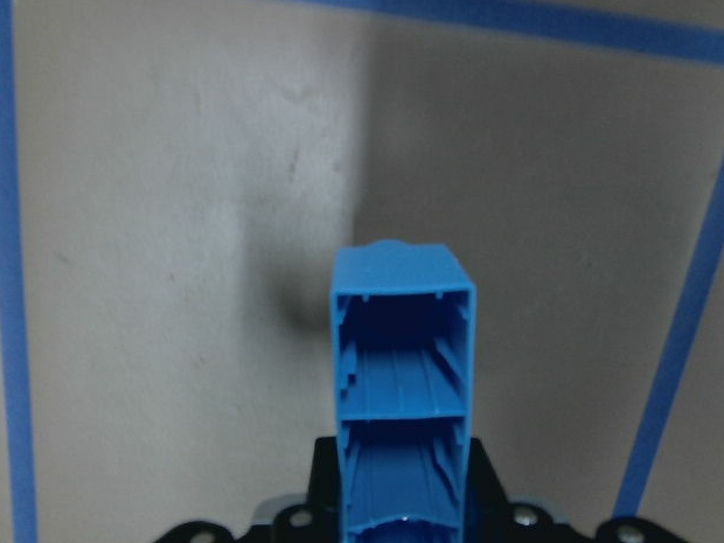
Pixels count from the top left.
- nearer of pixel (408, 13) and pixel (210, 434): pixel (408, 13)
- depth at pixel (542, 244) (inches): 7.8
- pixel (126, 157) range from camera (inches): 7.4
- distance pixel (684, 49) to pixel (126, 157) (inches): 7.6
